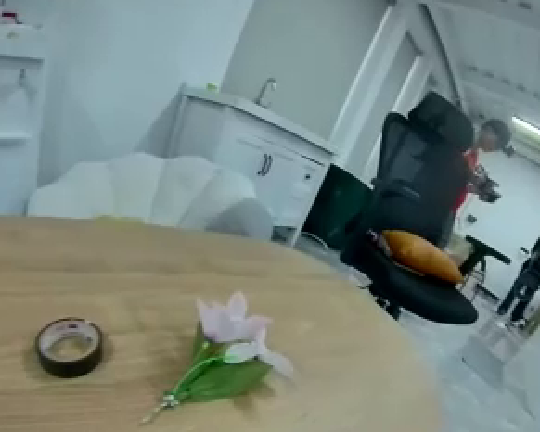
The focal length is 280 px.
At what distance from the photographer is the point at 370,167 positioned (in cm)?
362.7

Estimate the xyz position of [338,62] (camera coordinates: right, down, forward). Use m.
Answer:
(0.585, -1.383, 2.471)

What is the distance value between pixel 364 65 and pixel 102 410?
3.256 metres

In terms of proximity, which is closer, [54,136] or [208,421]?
[208,421]

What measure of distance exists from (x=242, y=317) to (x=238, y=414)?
0.090m

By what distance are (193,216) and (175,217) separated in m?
0.088

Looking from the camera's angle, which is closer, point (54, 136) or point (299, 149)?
point (54, 136)

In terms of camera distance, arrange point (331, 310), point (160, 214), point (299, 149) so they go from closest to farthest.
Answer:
point (331, 310)
point (160, 214)
point (299, 149)

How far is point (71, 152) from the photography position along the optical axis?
4.182 feet

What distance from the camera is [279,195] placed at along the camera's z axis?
1806 mm

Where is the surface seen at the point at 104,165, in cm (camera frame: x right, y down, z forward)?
(-67.1, -23.7, 110.6)

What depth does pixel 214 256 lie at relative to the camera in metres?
0.460

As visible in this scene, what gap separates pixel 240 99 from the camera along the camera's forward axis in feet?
4.259

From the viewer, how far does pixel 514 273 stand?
3.541 m

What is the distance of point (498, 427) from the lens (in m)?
0.883

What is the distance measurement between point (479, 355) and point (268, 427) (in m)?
2.265

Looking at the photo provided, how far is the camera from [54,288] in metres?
0.253
